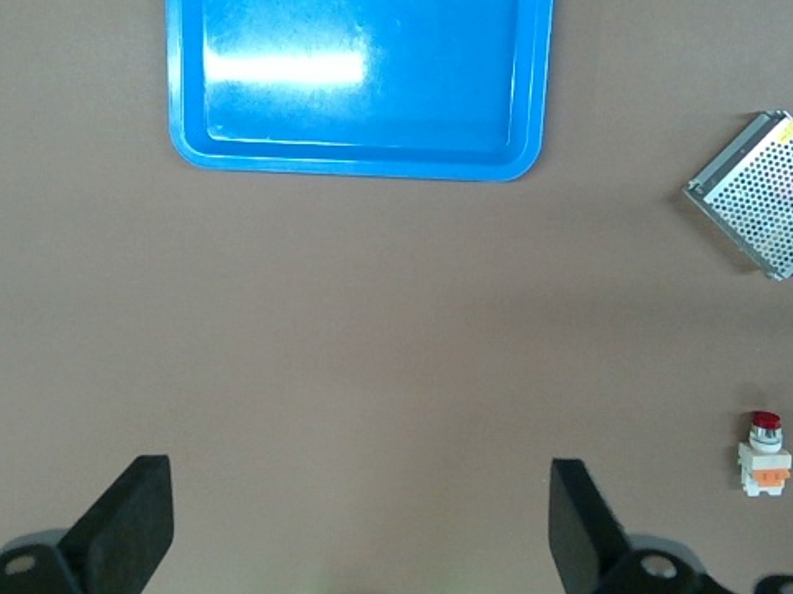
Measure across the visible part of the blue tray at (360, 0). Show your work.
Physical size ~ 33.1 cm
Edge pixels: (168, 10), (550, 20)
Size in the image = sqrt((550 - 168)**2 + (20 - 10)**2) = 382 px
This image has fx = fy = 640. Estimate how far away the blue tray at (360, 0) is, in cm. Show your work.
Depth = focal length * physical size / size in the image = 640 * 33.1 / 382 = 55.5 cm
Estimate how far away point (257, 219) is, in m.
0.62
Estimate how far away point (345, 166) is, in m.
0.58
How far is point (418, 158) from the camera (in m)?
0.59
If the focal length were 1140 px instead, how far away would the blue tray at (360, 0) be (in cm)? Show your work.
Depth = focal length * physical size / size in the image = 1140 * 33.1 / 382 = 98.8 cm
